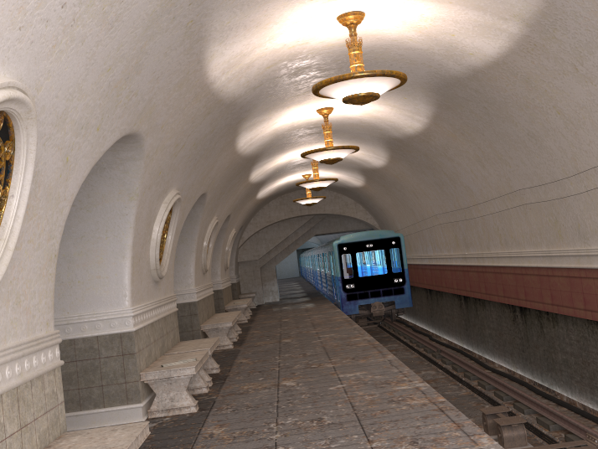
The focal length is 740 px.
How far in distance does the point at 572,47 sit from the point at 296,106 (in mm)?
5506

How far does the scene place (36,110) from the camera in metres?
4.26

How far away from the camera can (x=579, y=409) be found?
10041 mm

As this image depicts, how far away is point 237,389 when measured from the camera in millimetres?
9471

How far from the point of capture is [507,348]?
13.9 m

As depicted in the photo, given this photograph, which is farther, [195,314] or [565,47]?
[195,314]

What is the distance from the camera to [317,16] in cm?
756

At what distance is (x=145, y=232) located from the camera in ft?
29.0

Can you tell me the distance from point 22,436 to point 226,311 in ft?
52.9

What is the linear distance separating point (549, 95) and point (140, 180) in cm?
462

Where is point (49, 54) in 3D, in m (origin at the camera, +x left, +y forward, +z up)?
(1.41, 4.24, 0.96)

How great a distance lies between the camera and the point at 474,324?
16.1 m

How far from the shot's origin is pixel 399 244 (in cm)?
2220

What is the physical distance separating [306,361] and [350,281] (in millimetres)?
11028

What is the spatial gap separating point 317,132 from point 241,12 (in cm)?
842

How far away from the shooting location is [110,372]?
26.8ft

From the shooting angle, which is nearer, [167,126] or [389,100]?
[167,126]

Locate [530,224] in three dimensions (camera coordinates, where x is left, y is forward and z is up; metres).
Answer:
(-3.55, 11.27, 0.01)

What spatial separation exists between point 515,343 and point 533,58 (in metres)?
6.92

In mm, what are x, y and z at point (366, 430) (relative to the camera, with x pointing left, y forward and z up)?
(-584, 6446, -1775)

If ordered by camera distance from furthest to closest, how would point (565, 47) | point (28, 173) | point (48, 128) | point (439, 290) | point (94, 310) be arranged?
1. point (439, 290)
2. point (94, 310)
3. point (565, 47)
4. point (48, 128)
5. point (28, 173)

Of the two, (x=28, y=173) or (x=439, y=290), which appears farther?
(x=439, y=290)

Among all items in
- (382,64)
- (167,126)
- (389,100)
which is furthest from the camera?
(389,100)
